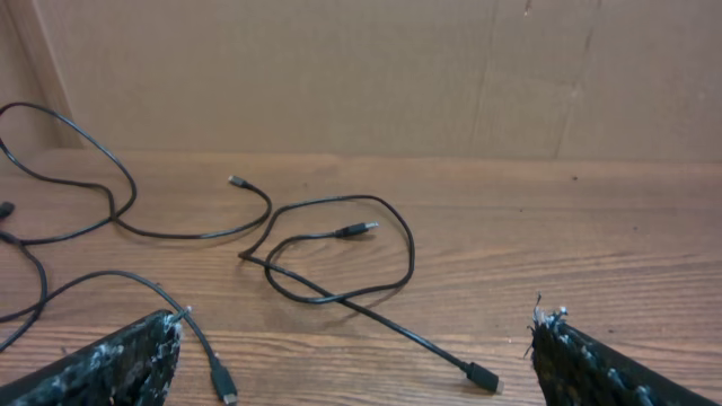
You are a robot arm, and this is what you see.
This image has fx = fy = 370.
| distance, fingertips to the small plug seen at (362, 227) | 32 centimetres |
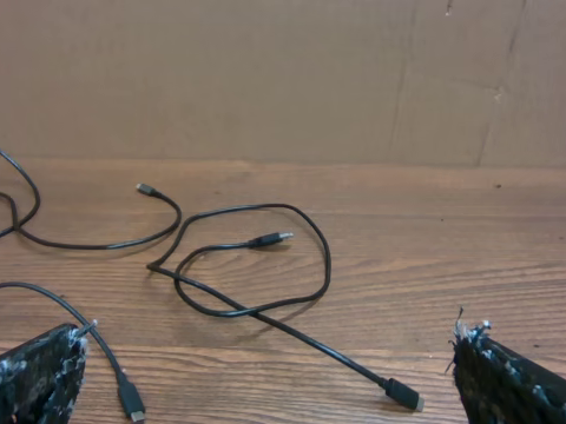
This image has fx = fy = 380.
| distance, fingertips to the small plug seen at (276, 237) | 32 centimetres |
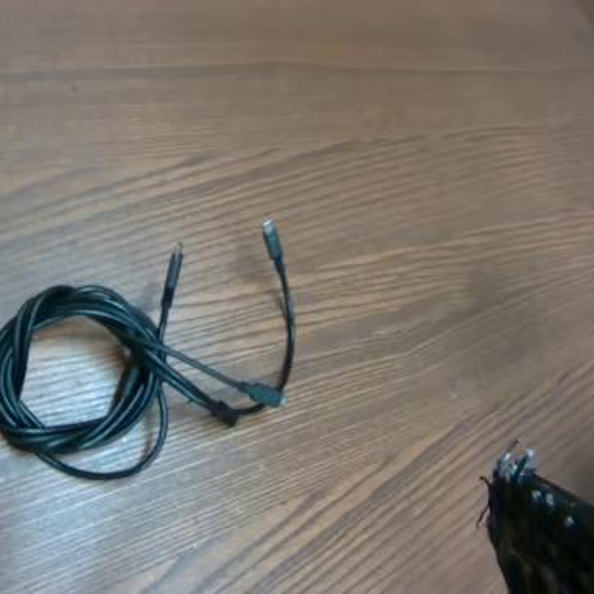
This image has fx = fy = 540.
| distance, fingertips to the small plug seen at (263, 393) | 26 centimetres |
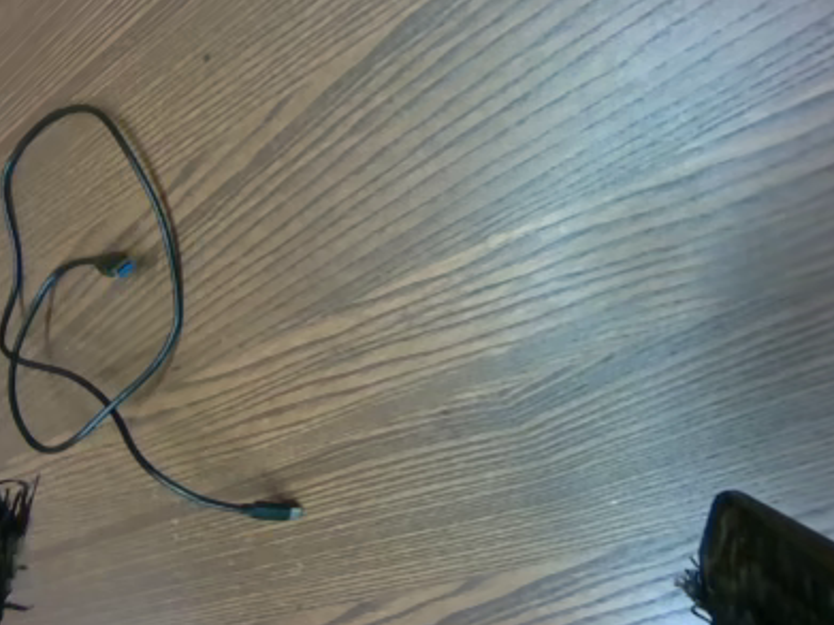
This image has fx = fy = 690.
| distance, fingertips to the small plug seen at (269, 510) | 36 centimetres |
